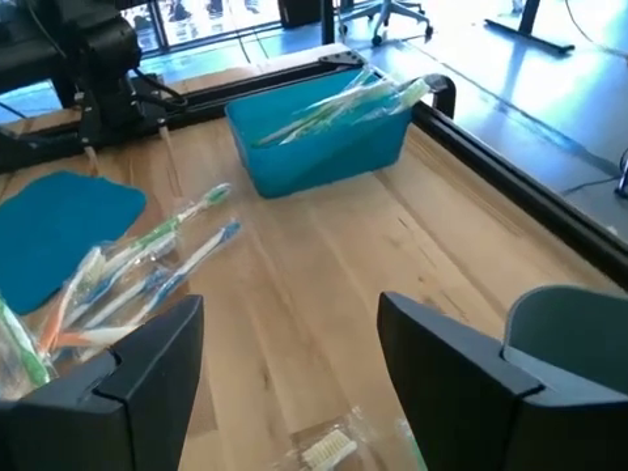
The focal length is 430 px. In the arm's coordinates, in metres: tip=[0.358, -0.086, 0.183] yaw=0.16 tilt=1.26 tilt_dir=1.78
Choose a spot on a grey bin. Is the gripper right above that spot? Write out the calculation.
Grey bin: at (605, 343)
Spot straight below the gripper: below the image
Error right in the image ≈ 0.164 m
Error up in the image ≈ 0.073 m
Image right, in the arm's axes = (cos(yaw), sin(yaw)) = (cos(0.16), sin(0.16)) = (0.987, 0.159)
Image up, in the arm's axes = (-sin(yaw), cos(yaw)) = (-0.159, 0.987)
Move = error right * image right + error up * image up = 0.164 * (0.987, 0.159) + 0.073 * (-0.159, 0.987) = (0.150, 0.098) m
New position = tip + move = (0.358, -0.086) + (0.150, 0.098) = (0.508, 0.012) m
Distance to move = sqrt(0.150^2 + 0.098^2) = 0.179 m
Lined up (within 0.02 m)? 0.179 >= 0.02, so no
